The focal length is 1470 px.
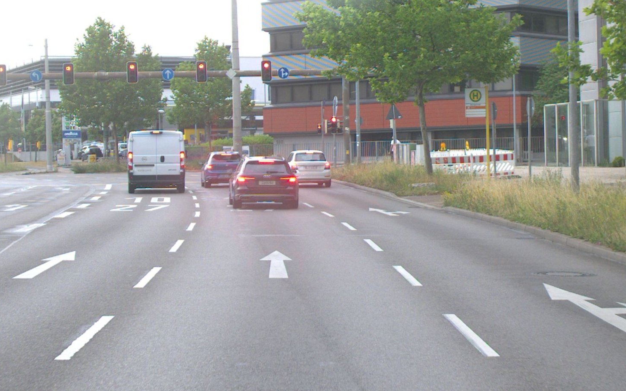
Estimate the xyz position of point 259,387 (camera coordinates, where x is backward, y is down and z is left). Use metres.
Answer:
(-10.05, 1.30, 0.37)

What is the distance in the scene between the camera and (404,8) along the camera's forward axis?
50171 millimetres

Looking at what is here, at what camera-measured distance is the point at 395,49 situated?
162 ft

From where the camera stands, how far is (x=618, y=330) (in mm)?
13488

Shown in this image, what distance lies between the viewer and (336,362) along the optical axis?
36.9 ft

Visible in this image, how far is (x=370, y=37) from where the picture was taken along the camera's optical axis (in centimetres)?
4990

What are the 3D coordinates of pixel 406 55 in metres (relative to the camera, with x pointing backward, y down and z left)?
(-50.10, -4.75, -3.19)

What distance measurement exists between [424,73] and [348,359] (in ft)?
124

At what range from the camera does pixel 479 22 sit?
50626mm

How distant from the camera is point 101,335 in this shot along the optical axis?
12851mm

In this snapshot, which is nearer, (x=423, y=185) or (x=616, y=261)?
(x=616, y=261)

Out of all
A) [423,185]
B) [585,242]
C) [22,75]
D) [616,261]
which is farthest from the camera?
[22,75]

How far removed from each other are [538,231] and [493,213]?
20.5 feet

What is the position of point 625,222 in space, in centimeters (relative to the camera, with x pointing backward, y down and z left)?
(-2385, 44, -508)

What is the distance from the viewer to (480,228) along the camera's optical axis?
31079 mm

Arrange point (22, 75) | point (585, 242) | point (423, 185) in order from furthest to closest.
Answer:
point (22, 75)
point (423, 185)
point (585, 242)

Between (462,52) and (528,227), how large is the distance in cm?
2656

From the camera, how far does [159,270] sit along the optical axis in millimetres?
19814

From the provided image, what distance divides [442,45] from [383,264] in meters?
29.3

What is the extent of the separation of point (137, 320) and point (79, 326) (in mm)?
803

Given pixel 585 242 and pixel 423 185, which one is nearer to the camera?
pixel 585 242

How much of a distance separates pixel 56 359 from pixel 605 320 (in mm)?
5577
